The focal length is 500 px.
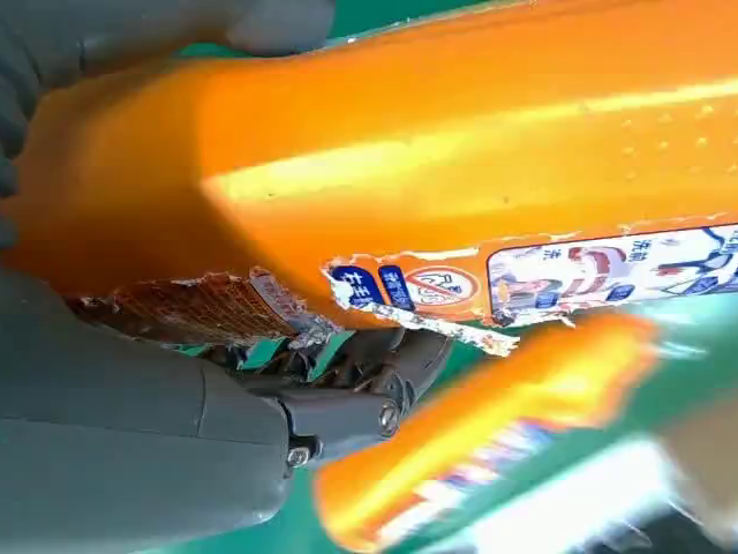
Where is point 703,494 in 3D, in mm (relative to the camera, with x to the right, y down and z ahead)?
(382, 248, 572)

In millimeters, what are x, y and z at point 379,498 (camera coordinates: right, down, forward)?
(8, 160, 359)

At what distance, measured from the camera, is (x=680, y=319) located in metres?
0.447

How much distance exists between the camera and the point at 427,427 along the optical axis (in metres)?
0.352

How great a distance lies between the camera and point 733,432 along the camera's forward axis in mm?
579

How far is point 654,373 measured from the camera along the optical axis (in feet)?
1.664

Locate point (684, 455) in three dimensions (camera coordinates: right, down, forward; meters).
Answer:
(0.373, 0.211, 0.594)

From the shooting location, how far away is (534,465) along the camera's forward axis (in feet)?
1.975

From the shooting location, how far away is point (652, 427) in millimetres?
619

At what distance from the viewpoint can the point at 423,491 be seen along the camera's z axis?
357 millimetres

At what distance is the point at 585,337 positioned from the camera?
1.085 feet

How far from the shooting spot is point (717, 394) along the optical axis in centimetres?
60.1
